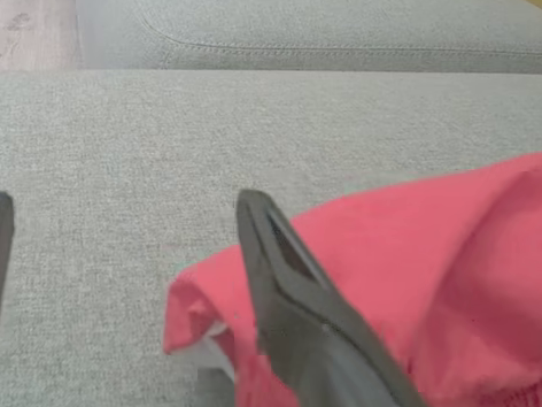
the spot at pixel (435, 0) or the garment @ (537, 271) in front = garment @ (537, 271)
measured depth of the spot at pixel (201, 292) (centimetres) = 15.4
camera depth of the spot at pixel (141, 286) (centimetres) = 20.5
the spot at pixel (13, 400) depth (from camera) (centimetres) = 15.8
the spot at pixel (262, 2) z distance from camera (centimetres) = 61.3
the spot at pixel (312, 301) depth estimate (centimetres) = 8.1
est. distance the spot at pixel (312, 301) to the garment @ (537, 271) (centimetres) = 10.0
